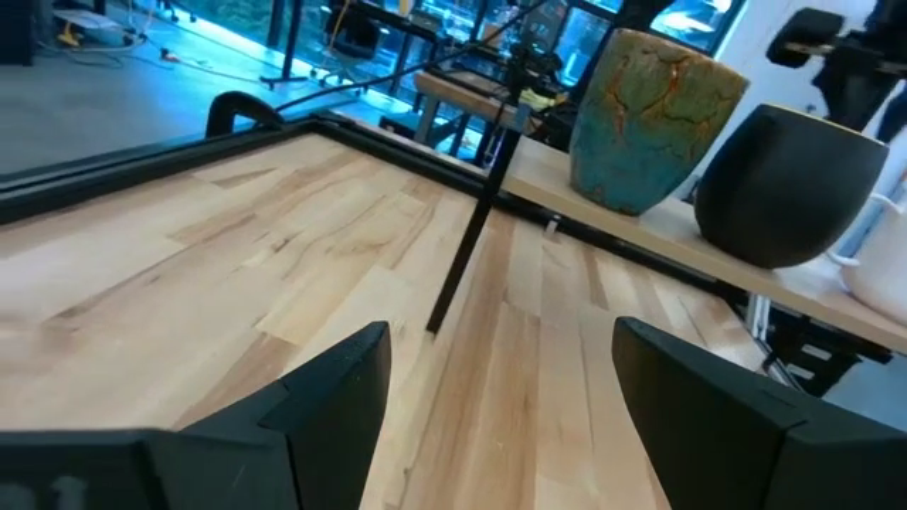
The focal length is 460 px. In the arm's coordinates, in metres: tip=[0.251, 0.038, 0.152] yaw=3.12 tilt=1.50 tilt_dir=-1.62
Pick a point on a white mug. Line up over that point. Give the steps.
White mug: at (873, 271)
Going straight down, the gripper lands: below the image
Gap right in the image ≈ 0.322 m
Gap up in the image ≈ 0.227 m
Image right, in the arm's axes = (cos(yaw), sin(yaw)) = (cos(3.12), sin(3.12)) = (-1.000, 0.022)
Image up, in the arm's axes = (-sin(yaw), cos(yaw)) = (-0.022, -1.000)
Move = gap right · image right + gap up · image up = 0.322 · (-1.000, 0.022) + 0.227 · (-0.022, -1.000) = (-0.327, -0.220) m
Target = tip + move = (0.251, 0.038) + (-0.327, -0.220) = (-0.076, -0.182) m
Length of the move = √((-0.327)² + (-0.220)²) = 0.394 m
Lined up before moving (within 0.02 m)? 0.394 ≥ 0.02, so no
